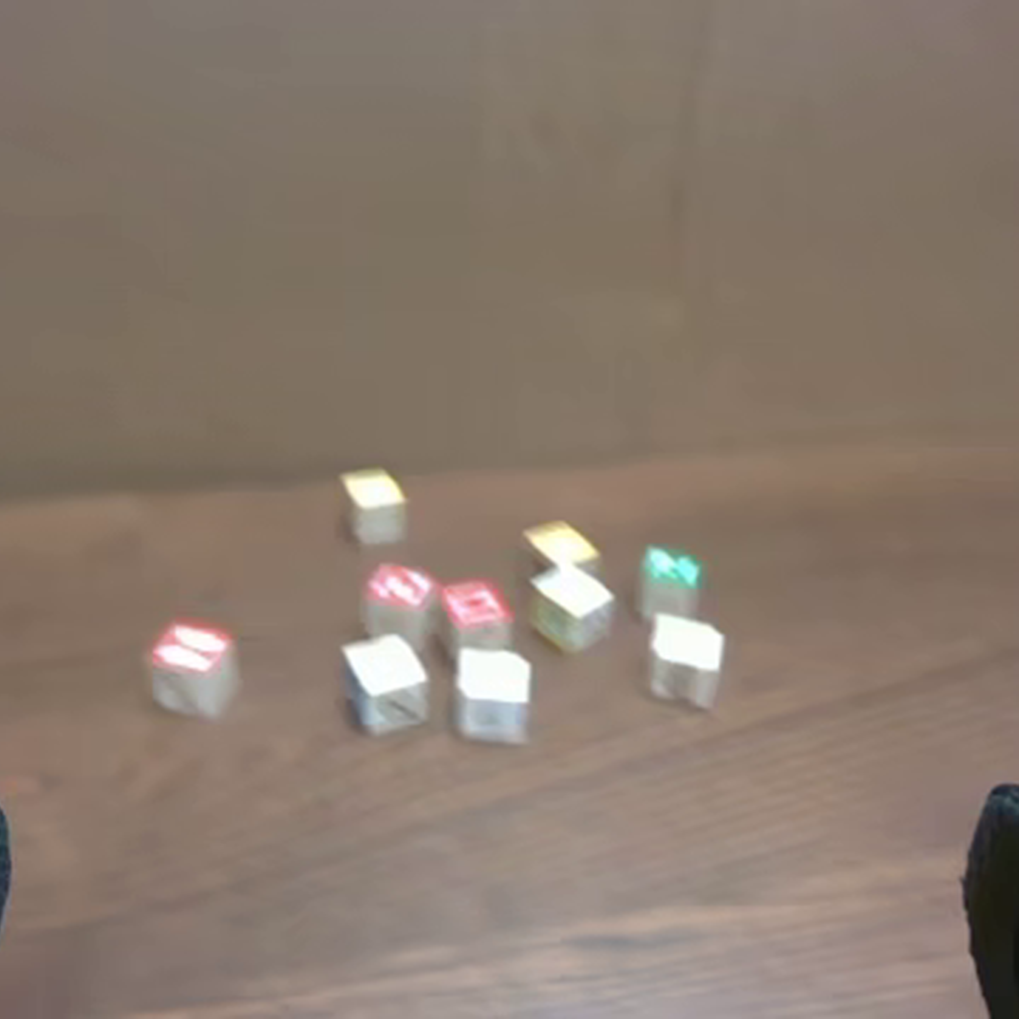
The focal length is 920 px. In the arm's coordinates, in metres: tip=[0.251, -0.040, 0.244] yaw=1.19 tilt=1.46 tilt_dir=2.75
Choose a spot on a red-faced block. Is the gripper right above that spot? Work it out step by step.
Red-faced block: at (397, 593)
Where the gripper would land: below the picture
Error right in the picture ≈ -0.027 m
Error up in the picture ≈ 0.334 m
Picture right, in the arm's axes = (cos(yaw), sin(yaw)) = (cos(1.19), sin(1.19)) = (0.372, 0.928)
Picture up, in the arm's axes = (-sin(yaw), cos(yaw)) = (-0.928, 0.372)
Move = error right × picture right + error up × picture up = -0.027 × (0.372, 0.928) + 0.334 × (-0.928, 0.372) = (-0.320, 0.099) m
Target = tip + move = (0.251, -0.040) + (-0.320, 0.099) = (-0.069, 0.059) m
Distance to move = √((-0.320)² + 0.099²) = 0.335 m
Lined up (within 0.02 m)? 0.335 ≥ 0.02, so no
